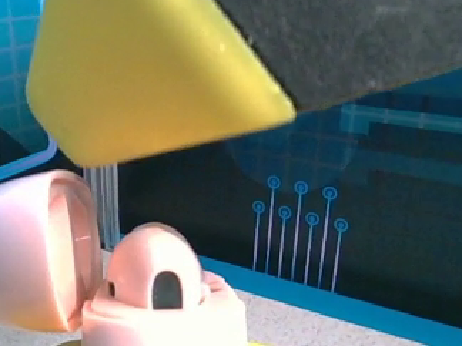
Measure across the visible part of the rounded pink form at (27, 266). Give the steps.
Actual size ≈ 2.1 cm
Opposite edges: (27, 177), (27, 328)
Apparent size = 328 − 177 = 151 px
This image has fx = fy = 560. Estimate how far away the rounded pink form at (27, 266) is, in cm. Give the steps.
Depth = focal length × actual size ÷ apparent size = 560 × 2.1 ÷ 151 = 7.8 cm
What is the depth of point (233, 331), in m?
0.063
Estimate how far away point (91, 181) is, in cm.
85.2
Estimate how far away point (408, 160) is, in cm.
62.6
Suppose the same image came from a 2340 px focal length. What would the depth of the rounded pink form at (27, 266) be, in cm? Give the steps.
Depth = focal length × actual size ÷ apparent size = 2340 × 2.1 ÷ 151 = 32.5 cm
